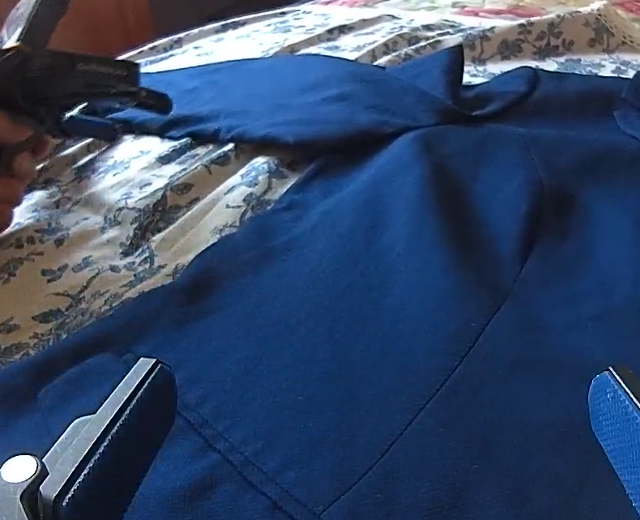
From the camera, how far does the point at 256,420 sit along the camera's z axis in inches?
6.05

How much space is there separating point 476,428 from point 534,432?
0.059 ft

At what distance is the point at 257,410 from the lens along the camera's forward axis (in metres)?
0.157

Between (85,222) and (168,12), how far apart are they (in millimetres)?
1176

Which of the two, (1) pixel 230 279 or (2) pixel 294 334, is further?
(1) pixel 230 279

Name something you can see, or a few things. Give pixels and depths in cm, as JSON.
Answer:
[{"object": "blue blazer", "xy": [478, 268], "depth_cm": 20.1}]

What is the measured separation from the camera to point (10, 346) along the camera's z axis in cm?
20.9

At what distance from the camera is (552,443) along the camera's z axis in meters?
0.132

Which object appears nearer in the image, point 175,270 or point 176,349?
point 176,349

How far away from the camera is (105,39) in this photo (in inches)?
40.44

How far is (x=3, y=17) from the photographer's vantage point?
2.649 ft

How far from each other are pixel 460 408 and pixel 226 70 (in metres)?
0.427

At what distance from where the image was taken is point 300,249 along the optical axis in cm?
23.0

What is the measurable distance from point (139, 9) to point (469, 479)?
4.112 ft

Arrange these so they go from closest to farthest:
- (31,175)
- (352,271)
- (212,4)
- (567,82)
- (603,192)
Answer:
(352,271), (603,192), (31,175), (567,82), (212,4)

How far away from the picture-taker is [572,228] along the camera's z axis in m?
0.223

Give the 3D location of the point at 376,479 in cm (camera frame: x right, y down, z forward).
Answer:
(1.4, 6.2, 13.0)

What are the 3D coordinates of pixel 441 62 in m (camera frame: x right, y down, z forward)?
(0.087, -0.144, 0.337)
